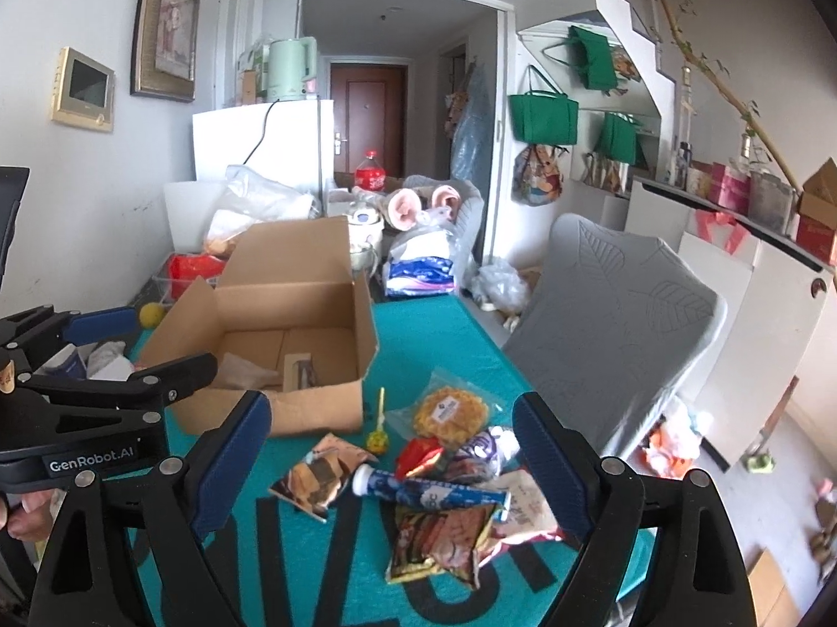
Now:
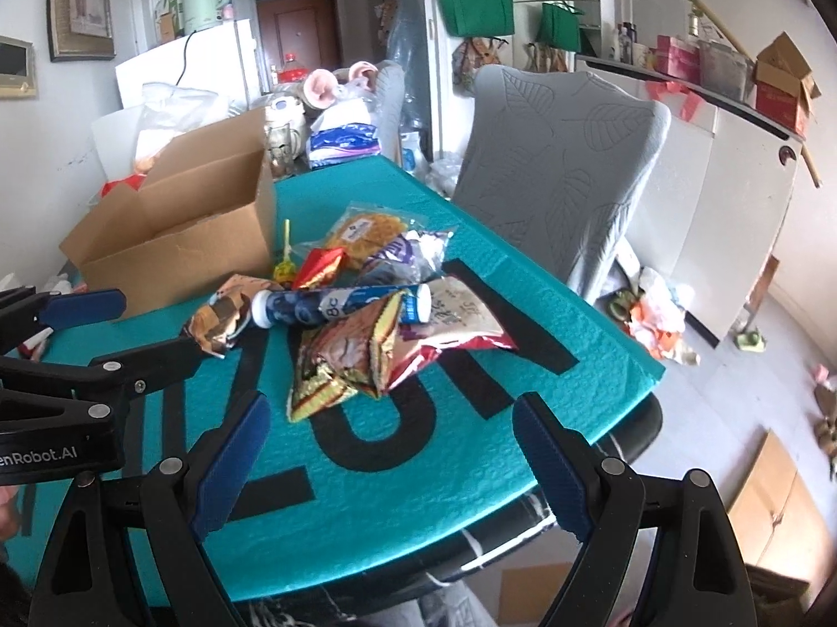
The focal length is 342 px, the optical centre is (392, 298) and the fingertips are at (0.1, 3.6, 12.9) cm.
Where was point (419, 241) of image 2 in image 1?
[501, 436]
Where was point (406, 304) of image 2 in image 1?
[497, 514]
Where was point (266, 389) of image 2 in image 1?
[364, 553]
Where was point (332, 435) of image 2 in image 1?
[420, 596]
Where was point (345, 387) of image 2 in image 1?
[439, 570]
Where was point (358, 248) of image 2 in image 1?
[446, 430]
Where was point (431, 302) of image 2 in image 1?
[509, 502]
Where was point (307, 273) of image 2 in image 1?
[407, 460]
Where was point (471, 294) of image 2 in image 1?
[537, 491]
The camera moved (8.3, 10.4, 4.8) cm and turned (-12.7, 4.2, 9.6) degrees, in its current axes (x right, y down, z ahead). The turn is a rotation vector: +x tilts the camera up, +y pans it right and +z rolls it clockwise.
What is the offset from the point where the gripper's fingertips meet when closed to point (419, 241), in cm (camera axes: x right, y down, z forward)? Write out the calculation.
Match in image 1: (501, 436)
Lens distortion: too large to triangulate
Depth ≈ 30.7 cm
Right of the camera ≈ 2.4 cm
Down from the camera ≈ -5.3 cm
From the fingertips = (right, down, depth) − fingertips = (2.4, -5.3, 30.7) − (0.1, 3.6, 12.9) = (2.3, -8.9, 17.8) cm
Is that point where the fingertips would close? no
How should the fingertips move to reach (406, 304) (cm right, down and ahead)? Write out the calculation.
Match in image 1: (497, 514)
Lens distortion: too large to triangulate
Depth ≈ 23.3 cm
Right of the camera = (x − centre x) × depth ÷ focal length = (406 − 392) × 23.3 ÷ 342 = 1.0 cm
Down from the camera = (y − centre y) × depth ÷ focal length = (304 − 298) × 23.3 ÷ 342 = 0.4 cm
From the fingertips = (right, down, depth) − fingertips = (1.0, 0.4, 23.3) − (0.1, 3.6, 12.9) = (0.9, -3.2, 10.4) cm
Is that point where the fingertips would close? no
